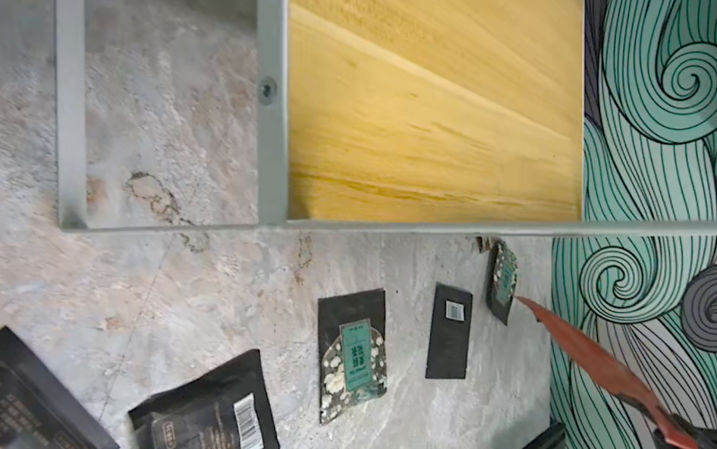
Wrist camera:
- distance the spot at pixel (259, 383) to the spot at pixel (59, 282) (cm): 13.4
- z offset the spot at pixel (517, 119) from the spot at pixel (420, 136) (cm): 7.1
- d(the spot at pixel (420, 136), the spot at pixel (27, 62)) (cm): 18.3
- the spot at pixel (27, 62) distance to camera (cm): 25.4
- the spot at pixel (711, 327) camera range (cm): 68.6
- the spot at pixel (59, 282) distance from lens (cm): 26.2
